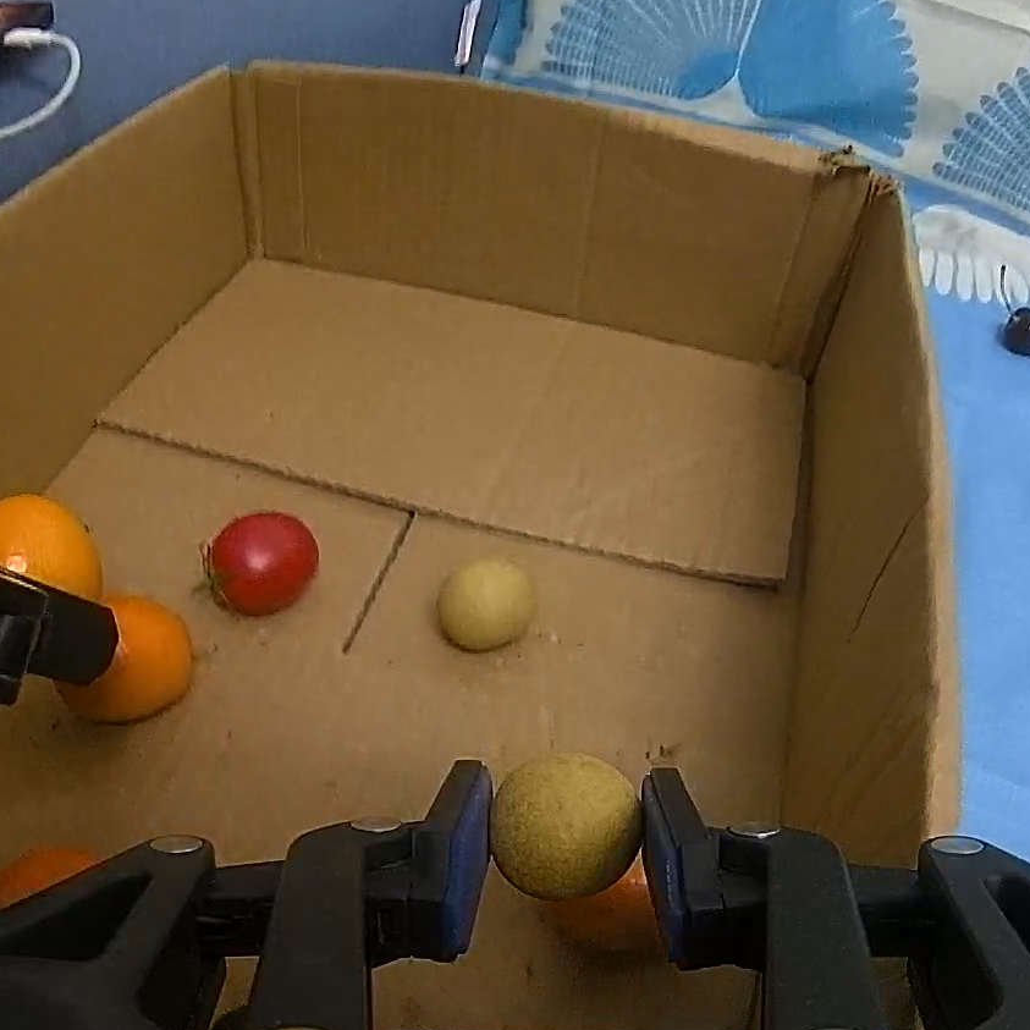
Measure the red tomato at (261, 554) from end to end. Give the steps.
Real span ≈ 3.1 cm
Opposite edges: (261, 512), (261, 613)
Span in pixels = 613 − 512 = 101 px
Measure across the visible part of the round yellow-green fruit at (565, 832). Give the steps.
Real span ≈ 2.2 cm
Opposite edges: (565, 753), (565, 898)
Span in pixels = 898 − 753 = 145 px
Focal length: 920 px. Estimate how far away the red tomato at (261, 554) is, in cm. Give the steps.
Distance from the camera = focal length × real span ÷ span in pixels = 920 × 3.1 ÷ 101 = 28.2 cm
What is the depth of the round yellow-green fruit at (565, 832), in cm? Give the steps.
Distance from the camera = focal length × real span ÷ span in pixels = 920 × 2.2 ÷ 145 = 14.0 cm
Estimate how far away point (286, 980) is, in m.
0.067
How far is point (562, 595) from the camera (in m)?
0.292
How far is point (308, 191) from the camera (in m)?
0.374
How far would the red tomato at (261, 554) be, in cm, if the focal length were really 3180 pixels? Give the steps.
Distance from the camera = focal length × real span ÷ span in pixels = 3180 × 3.1 ÷ 101 = 97.6 cm
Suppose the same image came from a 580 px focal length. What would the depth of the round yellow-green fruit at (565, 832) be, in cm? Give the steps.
Distance from the camera = focal length × real span ÷ span in pixels = 580 × 2.2 ÷ 145 = 8.8 cm
